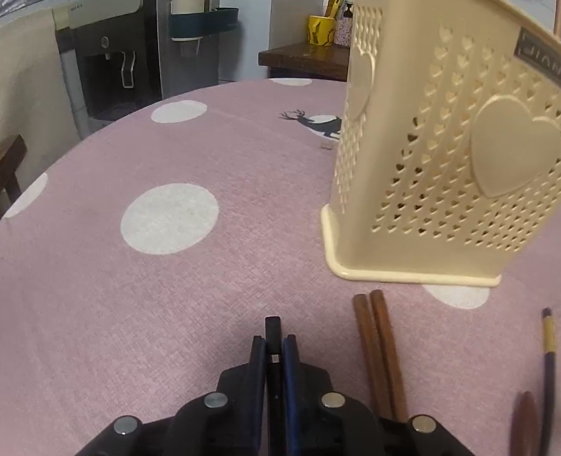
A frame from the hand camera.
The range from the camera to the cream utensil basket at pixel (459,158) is 10cm.
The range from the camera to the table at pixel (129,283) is 15cm.
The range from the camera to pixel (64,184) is 22cm.
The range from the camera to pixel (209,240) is 18cm.
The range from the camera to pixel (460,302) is 15cm.
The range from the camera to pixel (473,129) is 9cm.
